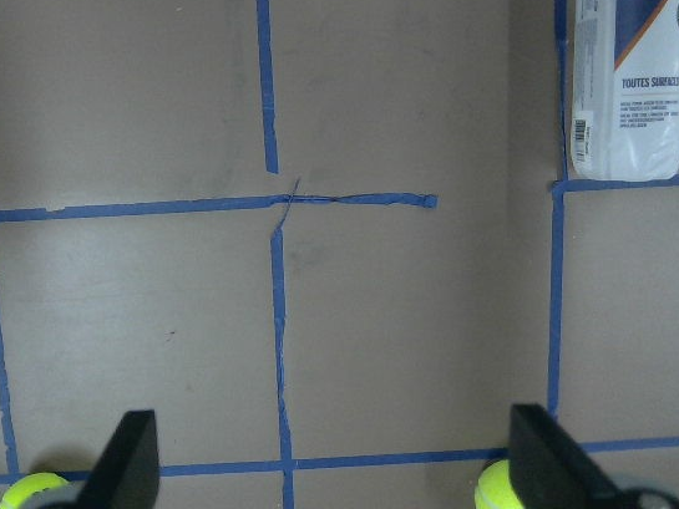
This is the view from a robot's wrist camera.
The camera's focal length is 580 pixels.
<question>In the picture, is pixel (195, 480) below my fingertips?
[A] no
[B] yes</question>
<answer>B</answer>
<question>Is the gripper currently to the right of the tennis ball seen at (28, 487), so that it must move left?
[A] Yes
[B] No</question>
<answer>A</answer>
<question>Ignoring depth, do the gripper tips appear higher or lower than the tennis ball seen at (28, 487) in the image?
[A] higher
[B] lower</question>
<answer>A</answer>
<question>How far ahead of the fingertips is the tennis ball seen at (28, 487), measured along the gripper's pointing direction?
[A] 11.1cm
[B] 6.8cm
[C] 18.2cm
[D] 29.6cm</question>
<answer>D</answer>
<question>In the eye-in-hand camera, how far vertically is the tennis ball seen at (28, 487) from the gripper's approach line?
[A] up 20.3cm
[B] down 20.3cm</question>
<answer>B</answer>
